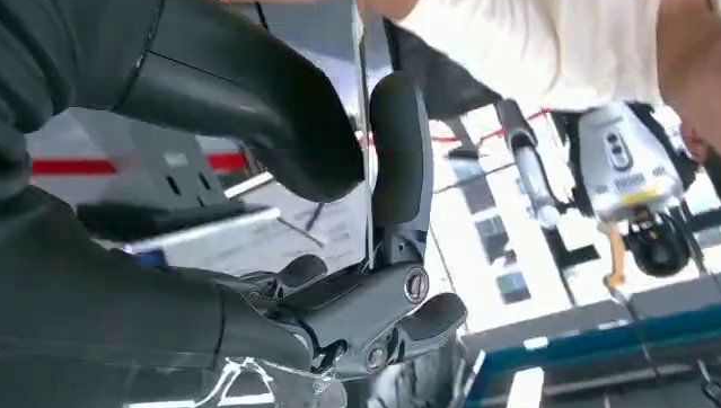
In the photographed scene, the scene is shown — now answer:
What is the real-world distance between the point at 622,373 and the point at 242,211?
3560 mm

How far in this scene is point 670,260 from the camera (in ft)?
5.53

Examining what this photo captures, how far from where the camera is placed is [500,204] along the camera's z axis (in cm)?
455.2

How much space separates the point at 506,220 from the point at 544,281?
2.105 feet

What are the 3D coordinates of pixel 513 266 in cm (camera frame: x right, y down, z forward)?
(141.5, 57.6, 450.0)

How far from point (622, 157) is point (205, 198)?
50.66 inches

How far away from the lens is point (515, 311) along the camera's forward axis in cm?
447.2

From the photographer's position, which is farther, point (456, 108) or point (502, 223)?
point (502, 223)

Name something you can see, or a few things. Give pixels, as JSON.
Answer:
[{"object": "card", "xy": [360, 83]}]

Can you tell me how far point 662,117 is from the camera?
158.3 cm

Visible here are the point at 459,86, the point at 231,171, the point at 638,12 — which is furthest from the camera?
the point at 231,171

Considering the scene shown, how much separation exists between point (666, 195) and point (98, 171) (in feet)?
5.30

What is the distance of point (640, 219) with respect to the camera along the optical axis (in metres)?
1.62

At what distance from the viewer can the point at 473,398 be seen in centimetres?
378.7

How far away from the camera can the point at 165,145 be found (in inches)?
43.07

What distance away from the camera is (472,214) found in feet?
15.17

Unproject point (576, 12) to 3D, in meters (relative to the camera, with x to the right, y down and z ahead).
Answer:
(0.260, -0.231, 0.574)

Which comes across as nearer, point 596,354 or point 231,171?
point 231,171
